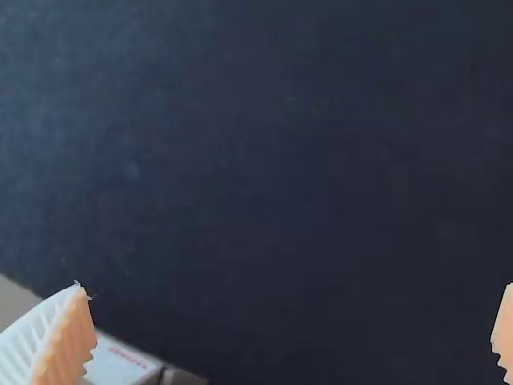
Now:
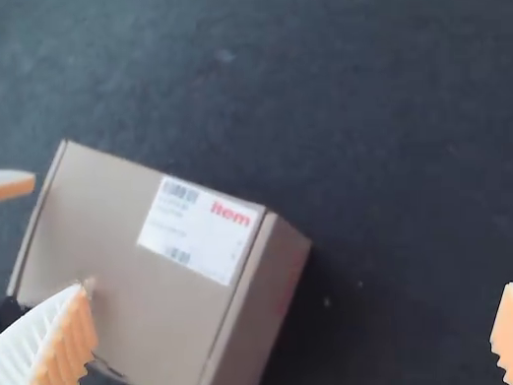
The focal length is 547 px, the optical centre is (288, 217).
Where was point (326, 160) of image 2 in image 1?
[226, 296]
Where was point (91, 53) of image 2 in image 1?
[3, 146]
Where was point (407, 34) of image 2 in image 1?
[319, 165]
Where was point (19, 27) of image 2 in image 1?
out of view
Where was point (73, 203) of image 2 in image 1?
out of view
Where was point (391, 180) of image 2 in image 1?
[290, 322]
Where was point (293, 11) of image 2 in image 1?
[205, 128]
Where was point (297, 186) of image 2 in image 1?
[196, 321]
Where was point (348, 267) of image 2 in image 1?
out of view
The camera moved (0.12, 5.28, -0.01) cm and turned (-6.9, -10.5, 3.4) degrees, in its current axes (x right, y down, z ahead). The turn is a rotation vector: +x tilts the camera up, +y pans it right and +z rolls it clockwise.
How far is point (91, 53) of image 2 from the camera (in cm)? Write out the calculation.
In image 1: (3, 146)
Lens distortion: too large to triangulate
Depth by eye: about 50.0 cm
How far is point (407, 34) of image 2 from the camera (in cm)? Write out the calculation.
In image 1: (319, 165)
Lens distortion: too large to triangulate
Depth by eye: about 40.9 cm
